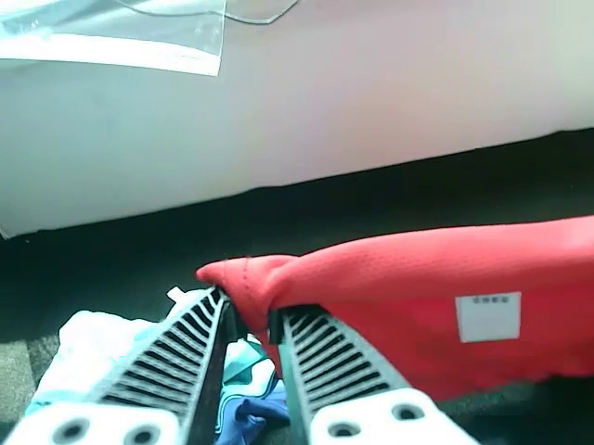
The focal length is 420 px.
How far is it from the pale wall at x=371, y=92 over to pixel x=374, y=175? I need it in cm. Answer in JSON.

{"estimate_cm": 13.6}

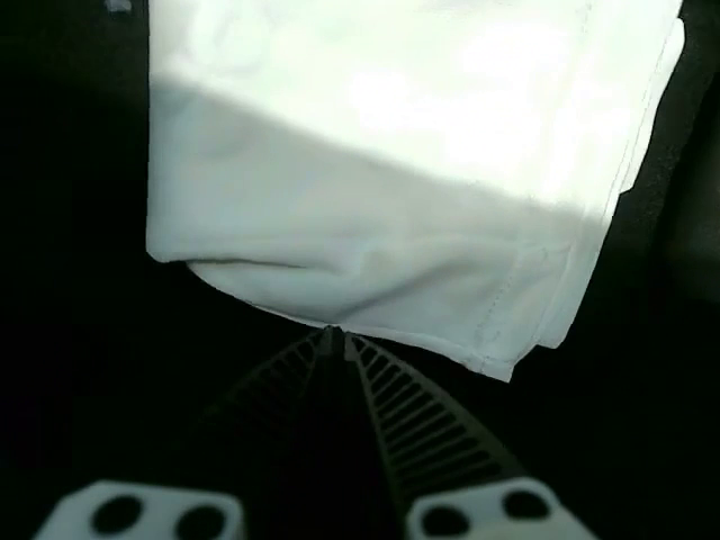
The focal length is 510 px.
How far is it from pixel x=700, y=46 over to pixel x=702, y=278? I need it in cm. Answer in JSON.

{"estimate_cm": 8.4}

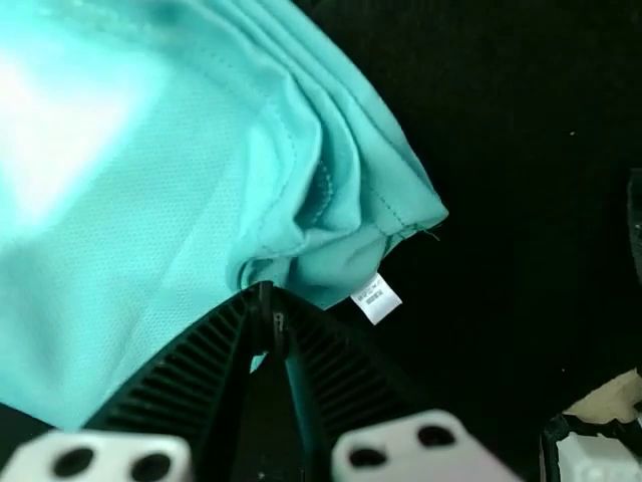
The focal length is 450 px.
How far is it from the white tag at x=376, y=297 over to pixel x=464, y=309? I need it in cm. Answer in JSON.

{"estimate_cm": 3.5}

